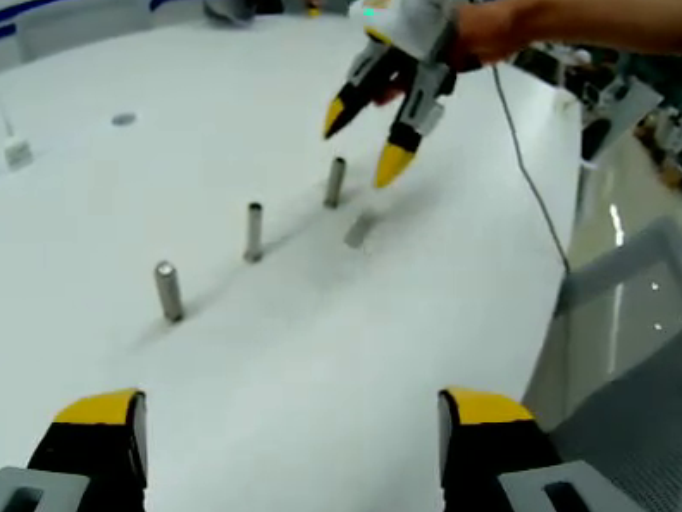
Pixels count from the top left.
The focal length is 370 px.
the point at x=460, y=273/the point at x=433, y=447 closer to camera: The point at x=433, y=447
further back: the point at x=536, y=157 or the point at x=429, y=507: The point at x=536, y=157
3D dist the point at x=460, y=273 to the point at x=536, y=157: 439 millimetres
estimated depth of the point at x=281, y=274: 312 millimetres
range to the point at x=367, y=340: 285 millimetres
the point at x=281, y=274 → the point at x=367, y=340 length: 93 millimetres
